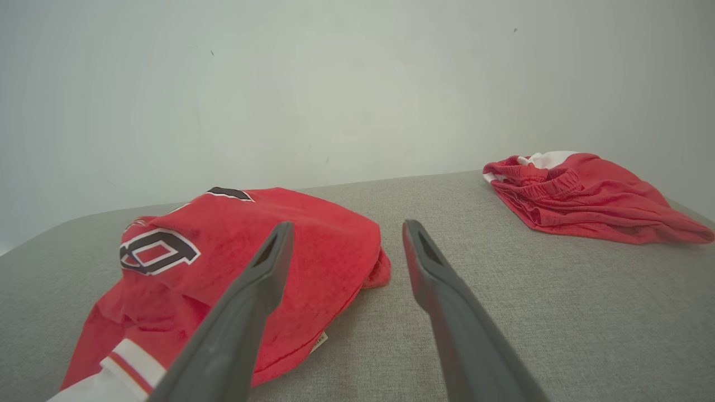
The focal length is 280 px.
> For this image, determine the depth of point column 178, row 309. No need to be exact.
It's roughly 0.17 m from the lens.
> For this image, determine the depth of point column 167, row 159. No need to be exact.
It's roughly 0.65 m from the lens.
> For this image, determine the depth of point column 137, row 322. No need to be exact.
It's roughly 0.18 m from the lens.
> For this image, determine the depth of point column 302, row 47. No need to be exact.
It's roughly 0.53 m from the lens.
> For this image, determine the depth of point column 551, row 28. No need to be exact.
It's roughly 0.49 m from the lens.
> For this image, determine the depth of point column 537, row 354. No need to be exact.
It's roughly 0.18 m from the lens.
